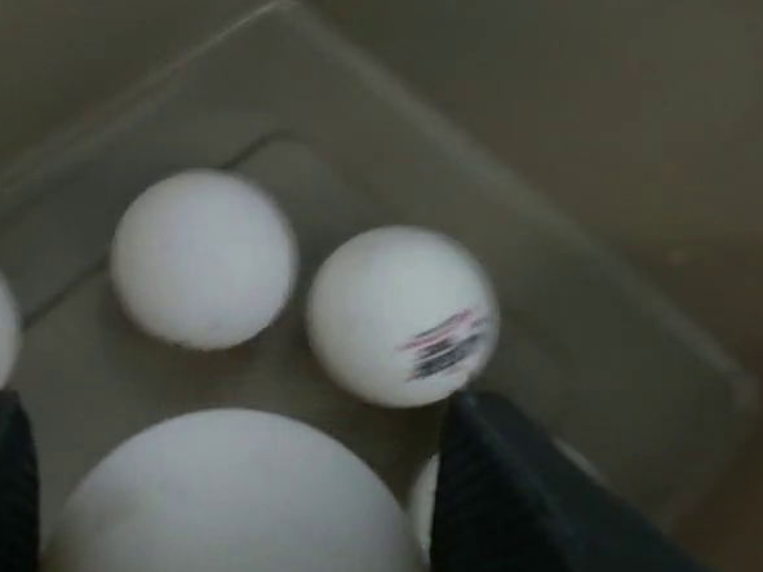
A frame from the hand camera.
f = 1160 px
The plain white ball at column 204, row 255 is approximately 4.3 centimeters in width.
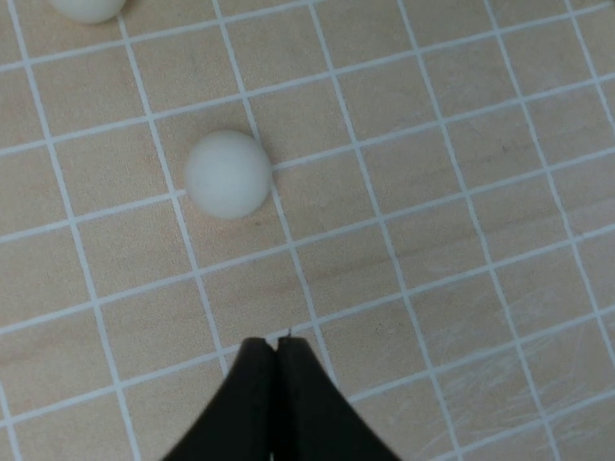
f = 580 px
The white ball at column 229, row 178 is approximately 3.8 centimeters in width.
